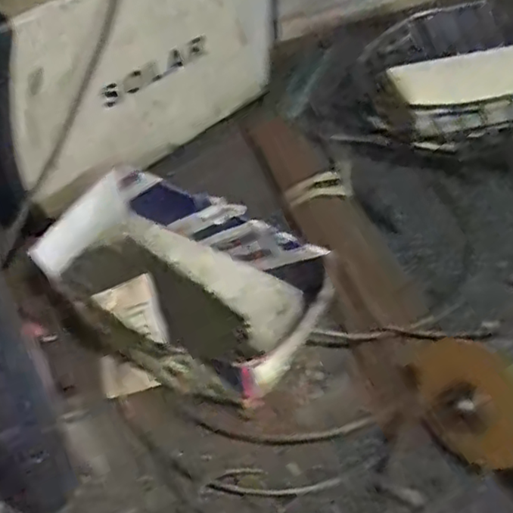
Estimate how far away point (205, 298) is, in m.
0.488
